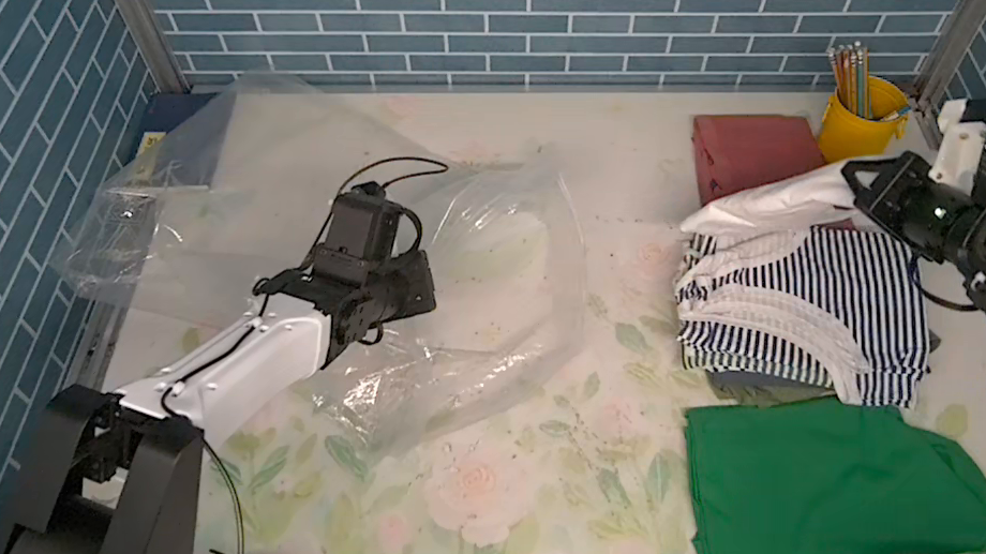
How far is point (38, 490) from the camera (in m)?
0.442
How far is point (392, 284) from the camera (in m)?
0.785
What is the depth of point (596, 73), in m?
1.247
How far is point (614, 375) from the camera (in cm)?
93.9
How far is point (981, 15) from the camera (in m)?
1.135
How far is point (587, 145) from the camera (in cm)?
116.2
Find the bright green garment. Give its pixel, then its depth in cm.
(789, 487), 84.9 cm
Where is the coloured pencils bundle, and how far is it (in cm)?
(850, 61), 104.3 cm
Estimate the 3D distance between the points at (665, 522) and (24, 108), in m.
0.837
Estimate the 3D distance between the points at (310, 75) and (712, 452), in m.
0.791
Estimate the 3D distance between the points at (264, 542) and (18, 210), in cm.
45.3
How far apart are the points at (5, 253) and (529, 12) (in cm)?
71.7
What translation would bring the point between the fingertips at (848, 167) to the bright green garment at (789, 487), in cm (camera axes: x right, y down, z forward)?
-4.0, 34.4, 5.8
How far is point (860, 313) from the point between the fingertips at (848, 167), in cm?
21.3
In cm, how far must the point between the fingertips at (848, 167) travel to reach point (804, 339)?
21.9
